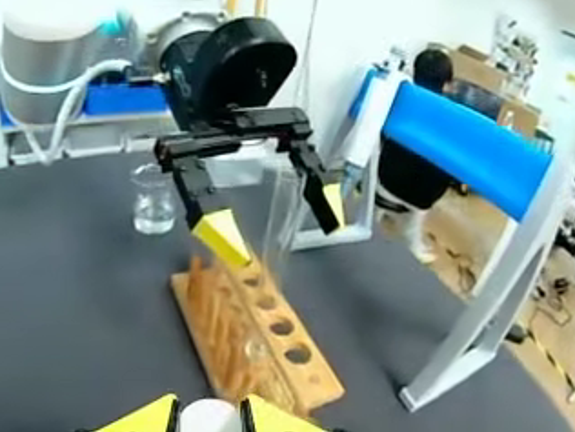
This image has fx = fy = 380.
Input: The spot at pixel x=404, y=17 — depth? Round it.
Output: ~114 inches
Input: What's the spatial distance between the spot at pixel x=30, y=385 and the spot at pixel x=48, y=99? Round it.
Output: ~11 inches
Input: Determine the distance from the spot at pixel x=384, y=115 to the spot at pixel x=404, y=17. Round it.
Output: ~122 inches
